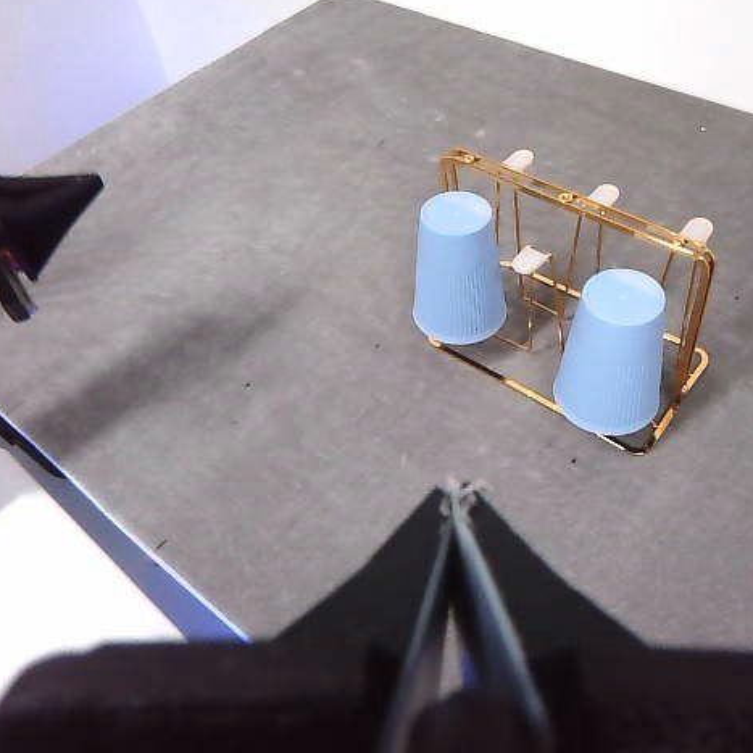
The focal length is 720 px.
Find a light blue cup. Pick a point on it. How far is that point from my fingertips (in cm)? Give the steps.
Where the fingertips would meet: pixel (466, 538), depth ≈ 12.3 cm
Light blue cup: pixel (611, 366), depth ≈ 49.5 cm
Ahead = object depth - fingertip depth = 49.5 - 12.3 = 37.2 cm
Right of the fingertips ≈ 10.2 cm
Down from the fingertips ≈ -2.7 cm
Total distance = √(ahead² + right² + down²) = √(37.2² + 10.2² + (-2.7)²) = 38.7 cm
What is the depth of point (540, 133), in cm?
84.9
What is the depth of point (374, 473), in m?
0.585
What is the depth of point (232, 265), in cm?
74.8
